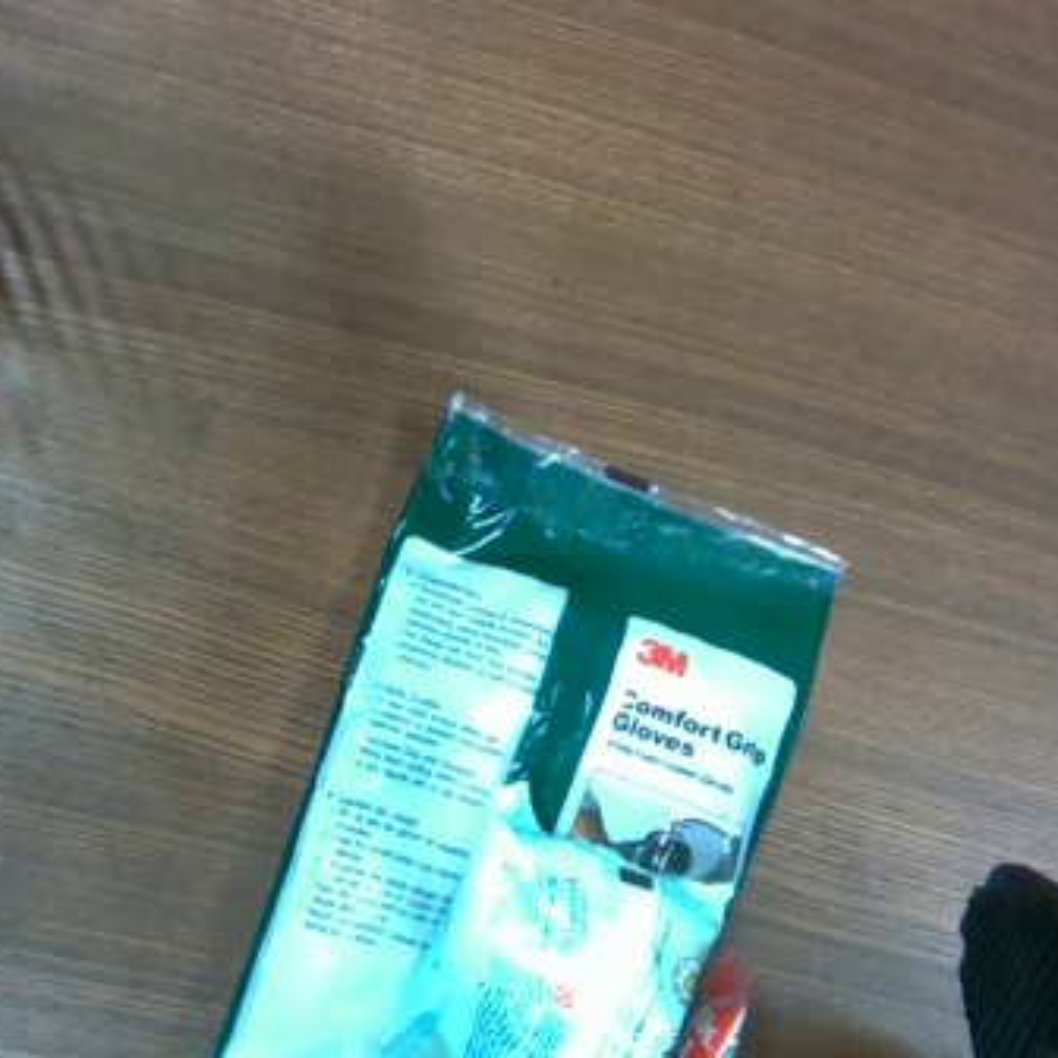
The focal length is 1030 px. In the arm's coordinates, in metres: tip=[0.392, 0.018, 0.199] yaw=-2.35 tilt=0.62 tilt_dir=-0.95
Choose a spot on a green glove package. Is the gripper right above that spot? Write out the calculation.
Green glove package: pixel (580, 672)
Going straight down, the gripper lands at: (343, 789)
Error right in the image ≈ 0.069 m
Error up in the image ≈ 0.034 m
Image right, in the arm's axes = (cos(yaw), sin(yaw)) = (cos(-2.35), sin(-2.35)) = (-0.703, -0.711)
Image up, in the arm's axes = (-sin(yaw), cos(yaw)) = (0.711, -0.703)
Move = error right * image right + error up * image up = 0.069 * (-0.703, -0.711) + 0.034 * (0.711, -0.703) = (-0.024, -0.073) m
New position = tip + move = (0.392, 0.018) + (-0.024, -0.073) = (0.368, -0.055) m
Distance to move = sqrt((-0.024)^2 + (-0.073)^2) = 0.077 m
Lined up (within 0.02 m)? 0.077 >= 0.02, so no
